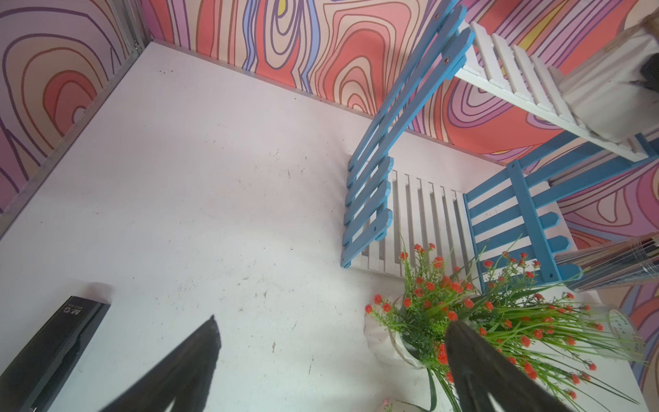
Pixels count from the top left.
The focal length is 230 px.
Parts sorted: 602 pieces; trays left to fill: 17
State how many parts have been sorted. 602 pieces have been sorted.
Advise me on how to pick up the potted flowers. Grip the pot, not the stems.
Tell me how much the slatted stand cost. Can't tell from a photo.
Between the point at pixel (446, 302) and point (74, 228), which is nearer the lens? point at pixel (446, 302)
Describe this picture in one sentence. A white surface holds a blue and white slatted stand, a pot of greenery with small red flowers and a black object, with a colorful swirl-patterned backdrop behind them.
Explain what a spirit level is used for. It shows whether a surface is perfectly horizontal or vertical.
